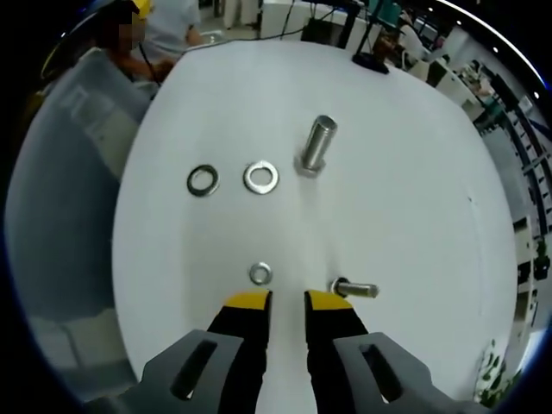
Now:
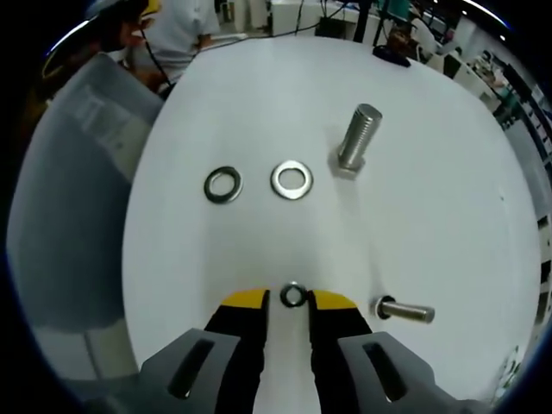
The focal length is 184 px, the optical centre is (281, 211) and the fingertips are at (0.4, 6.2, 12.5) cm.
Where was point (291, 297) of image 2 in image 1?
[257, 275]
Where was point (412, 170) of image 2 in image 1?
[373, 170]
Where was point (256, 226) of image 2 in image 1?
[230, 216]
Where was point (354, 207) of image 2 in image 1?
[315, 202]
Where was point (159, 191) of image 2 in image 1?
[147, 186]
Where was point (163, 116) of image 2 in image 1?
[150, 116]
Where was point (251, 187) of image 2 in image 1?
[227, 183]
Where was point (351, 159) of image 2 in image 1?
[312, 161]
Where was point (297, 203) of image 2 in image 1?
[265, 198]
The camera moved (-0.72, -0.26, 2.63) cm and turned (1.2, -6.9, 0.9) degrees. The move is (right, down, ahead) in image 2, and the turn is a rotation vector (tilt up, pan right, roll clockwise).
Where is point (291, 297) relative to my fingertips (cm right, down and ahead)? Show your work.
Match in image 1: (257, 275)
Lens distortion: too large to triangulate
Depth by eye ≈ 12.0 cm
Right of the camera ≈ 0.7 cm
Down from the camera ≈ 6.1 cm
Offset = (right, down, depth) − fingertips = (0.7, 6.1, 12.0) − (0.4, 6.2, 12.5) = (0.3, -0.1, -0.5) cm
Is that point where the fingertips would close? yes
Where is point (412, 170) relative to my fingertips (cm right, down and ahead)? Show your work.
Match in image 1: (373, 170)
Lens distortion: too large to triangulate
Depth by eye ≈ 15.5 cm
Right of the camera ≈ 13.9 cm
Down from the camera ≈ -4.3 cm
Offset = (right, down, depth) − fingertips = (13.9, -4.3, 15.5) − (0.4, 6.2, 12.5) = (13.5, -10.5, 3.0) cm
Is that point where the fingertips would close? no
